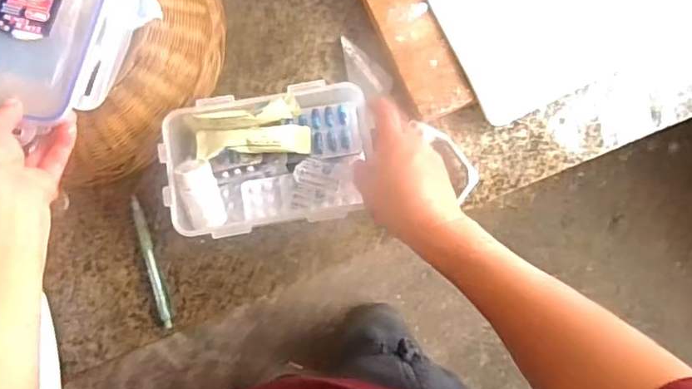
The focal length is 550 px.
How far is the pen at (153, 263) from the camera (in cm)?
54.7
